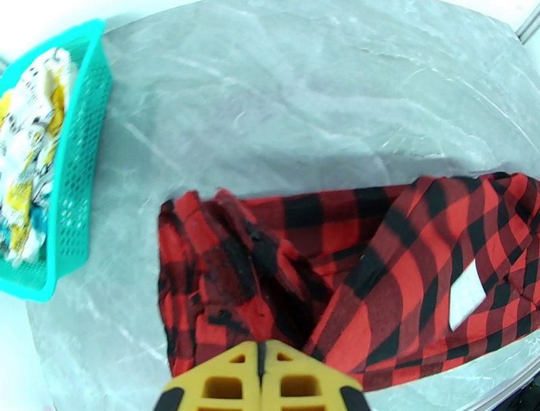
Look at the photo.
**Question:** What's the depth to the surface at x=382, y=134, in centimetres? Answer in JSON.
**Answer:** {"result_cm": 31.3}

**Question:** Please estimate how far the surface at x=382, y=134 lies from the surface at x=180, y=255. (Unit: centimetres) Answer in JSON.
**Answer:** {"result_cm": 27.4}

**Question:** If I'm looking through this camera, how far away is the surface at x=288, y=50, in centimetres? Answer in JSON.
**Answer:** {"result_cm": 33.6}

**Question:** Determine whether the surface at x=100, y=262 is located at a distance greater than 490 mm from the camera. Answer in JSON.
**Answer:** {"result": false}

